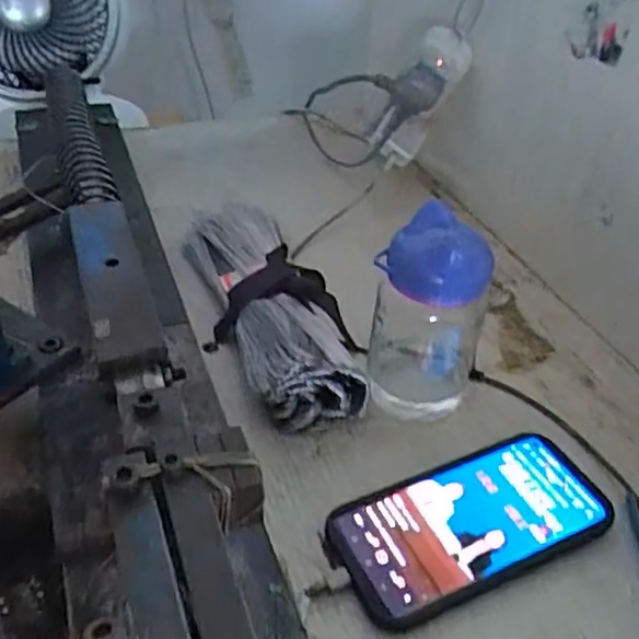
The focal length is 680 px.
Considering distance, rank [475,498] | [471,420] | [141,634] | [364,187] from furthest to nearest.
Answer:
1. [364,187]
2. [471,420]
3. [475,498]
4. [141,634]

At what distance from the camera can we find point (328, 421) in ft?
1.49

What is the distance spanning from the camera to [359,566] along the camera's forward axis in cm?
37.5

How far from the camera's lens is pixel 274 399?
1.458 feet

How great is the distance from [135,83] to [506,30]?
894 millimetres

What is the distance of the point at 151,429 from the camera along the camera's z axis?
25.9 centimetres

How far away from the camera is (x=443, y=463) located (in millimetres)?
432

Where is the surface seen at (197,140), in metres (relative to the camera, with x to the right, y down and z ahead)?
(-0.142, -0.208, 0.787)

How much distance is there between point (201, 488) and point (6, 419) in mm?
241

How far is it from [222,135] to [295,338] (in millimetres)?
417

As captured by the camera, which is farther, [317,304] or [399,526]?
[317,304]

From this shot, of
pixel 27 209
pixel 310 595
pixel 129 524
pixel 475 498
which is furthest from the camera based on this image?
pixel 27 209

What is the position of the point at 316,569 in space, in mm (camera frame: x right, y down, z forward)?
(-2, 140, 379)

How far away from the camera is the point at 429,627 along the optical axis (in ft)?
1.17

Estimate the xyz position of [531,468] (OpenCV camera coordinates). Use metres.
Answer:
(0.134, 0.094, 0.427)

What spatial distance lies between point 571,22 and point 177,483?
1.542ft

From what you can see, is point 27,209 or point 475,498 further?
point 27,209

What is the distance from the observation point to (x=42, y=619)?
1.161 ft

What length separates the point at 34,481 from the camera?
418 millimetres

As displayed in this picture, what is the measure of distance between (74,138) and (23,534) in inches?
10.64

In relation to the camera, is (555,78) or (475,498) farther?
(555,78)

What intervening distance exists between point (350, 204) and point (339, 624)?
425 mm

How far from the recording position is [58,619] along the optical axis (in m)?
0.35
